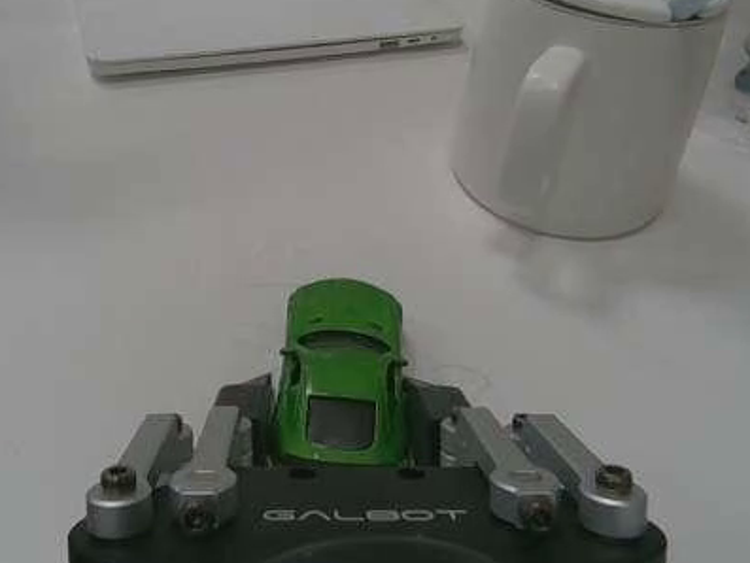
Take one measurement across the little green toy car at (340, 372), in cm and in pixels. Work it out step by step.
Real size ≈ 3.4 cm
Endpoints: (282, 372), (403, 372)
Apparent size = 403 − 282 = 121 px
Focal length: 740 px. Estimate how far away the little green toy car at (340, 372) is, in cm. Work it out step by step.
Distance = focal length × real size / apparent size = 740 × 3.4 / 121 = 20.8 cm
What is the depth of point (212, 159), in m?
0.32
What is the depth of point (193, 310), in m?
0.25
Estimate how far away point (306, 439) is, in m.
0.19
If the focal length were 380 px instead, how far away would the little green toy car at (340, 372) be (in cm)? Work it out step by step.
Distance = focal length × real size / apparent size = 380 × 3.4 / 121 = 10.7 cm
